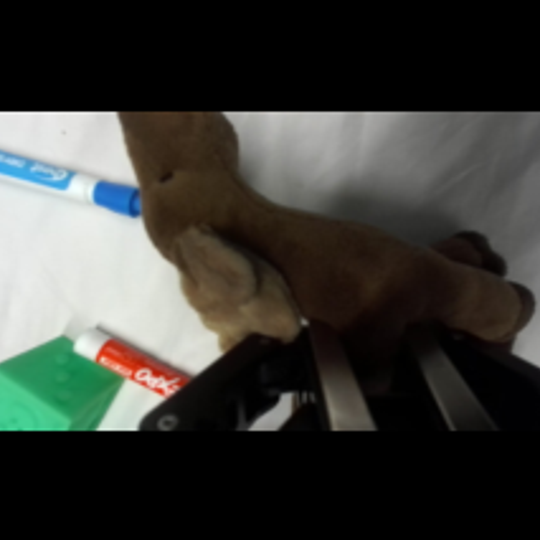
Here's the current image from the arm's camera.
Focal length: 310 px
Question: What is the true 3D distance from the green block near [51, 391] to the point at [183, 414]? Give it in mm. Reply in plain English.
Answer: Going straight from the green block near [51, 391] to the point at [183, 414] covers 145mm.

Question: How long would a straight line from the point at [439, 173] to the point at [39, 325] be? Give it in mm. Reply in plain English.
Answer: The straight-line distance between the point at [439, 173] and the point at [39, 325] is 278mm.

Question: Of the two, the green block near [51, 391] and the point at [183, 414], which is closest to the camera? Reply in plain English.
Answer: Between the green block near [51, 391] and the point at [183, 414], the lens is nearest to the point at [183, 414].

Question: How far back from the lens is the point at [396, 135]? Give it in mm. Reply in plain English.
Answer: In this image, the depth of the point at [396, 135] is roughly 172mm.

